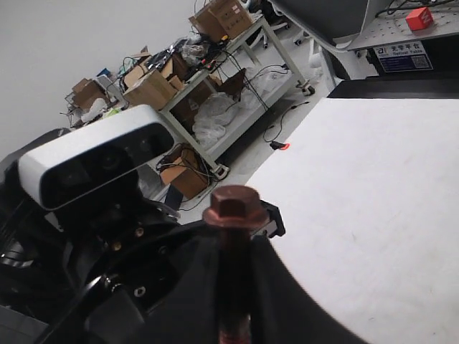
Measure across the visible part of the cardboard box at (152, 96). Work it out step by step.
Physical size: about 20.8 cm
Opposite edges: (137, 81), (163, 106)
Size in the image = sqrt((163 - 137)^2 + (106 - 81)^2) = 36 px
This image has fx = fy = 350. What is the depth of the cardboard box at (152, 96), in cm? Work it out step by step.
Depth = focal length * physical size / size in the image = 350 * 20.8 / 36 = 202.2 cm
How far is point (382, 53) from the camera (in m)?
0.75
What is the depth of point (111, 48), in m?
3.00
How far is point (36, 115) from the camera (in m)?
2.83
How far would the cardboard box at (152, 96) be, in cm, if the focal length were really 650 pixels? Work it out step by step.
Depth = focal length * physical size / size in the image = 650 * 20.8 / 36 = 375.6 cm
